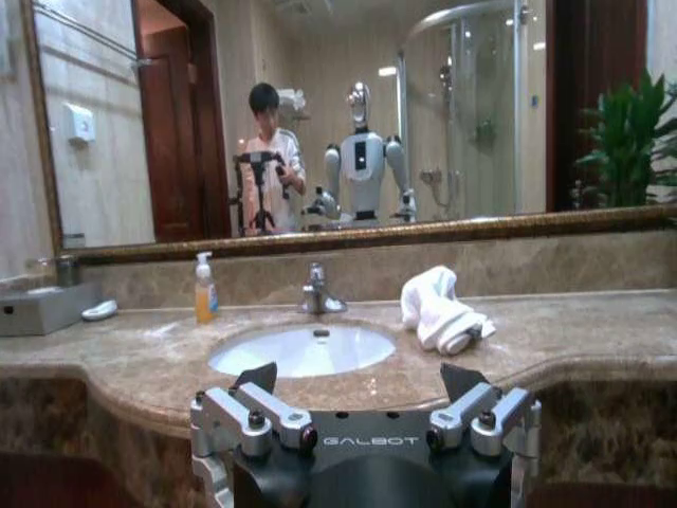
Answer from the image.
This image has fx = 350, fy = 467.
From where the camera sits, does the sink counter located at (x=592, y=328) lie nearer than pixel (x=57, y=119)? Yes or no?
Yes

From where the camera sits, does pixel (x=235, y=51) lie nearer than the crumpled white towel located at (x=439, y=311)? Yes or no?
No

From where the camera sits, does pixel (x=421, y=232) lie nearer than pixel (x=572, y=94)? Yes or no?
Yes

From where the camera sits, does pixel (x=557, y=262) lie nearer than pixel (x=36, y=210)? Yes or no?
Yes

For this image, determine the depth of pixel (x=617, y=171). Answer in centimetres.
About 100.4 centimeters

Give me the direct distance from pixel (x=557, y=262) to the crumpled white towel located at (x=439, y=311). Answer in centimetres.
About 46.8 centimeters

